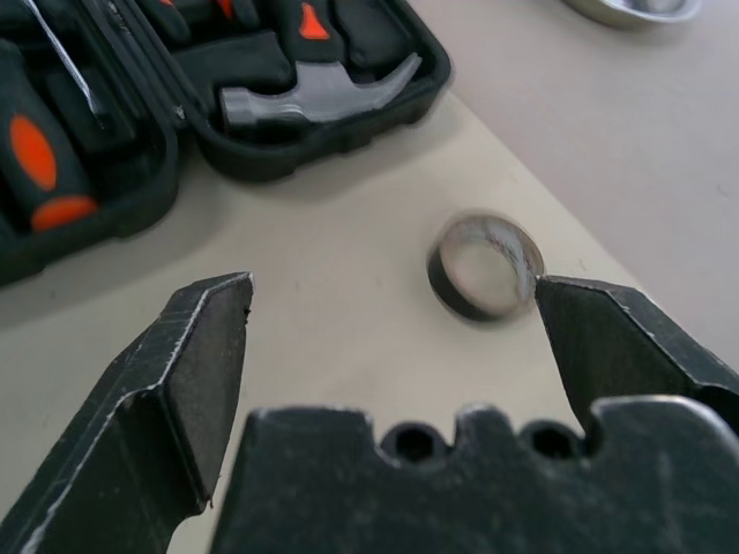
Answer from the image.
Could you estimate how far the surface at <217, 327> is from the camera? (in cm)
7.8
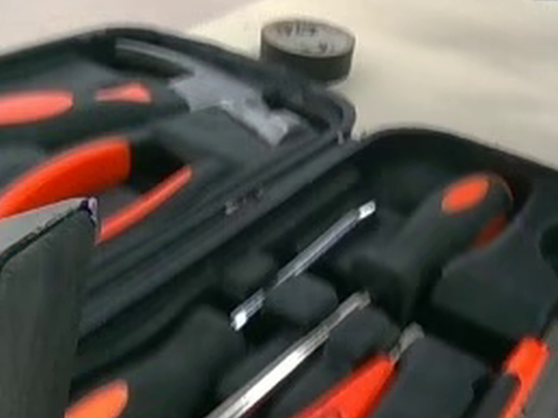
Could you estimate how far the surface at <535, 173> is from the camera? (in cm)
31.8
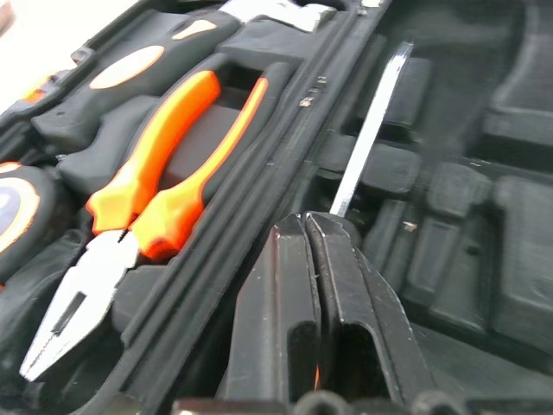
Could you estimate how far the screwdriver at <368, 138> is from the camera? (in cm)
12.7
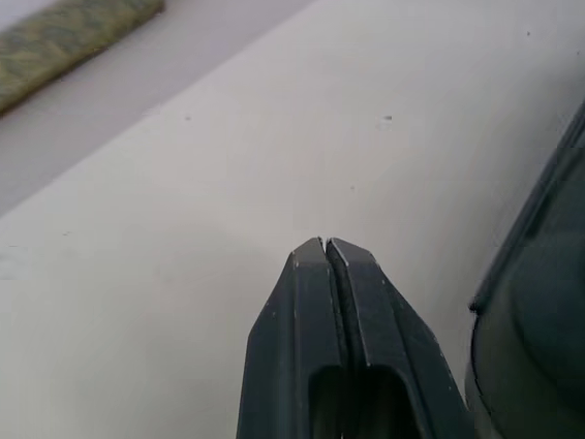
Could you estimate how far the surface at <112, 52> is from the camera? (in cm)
30.8
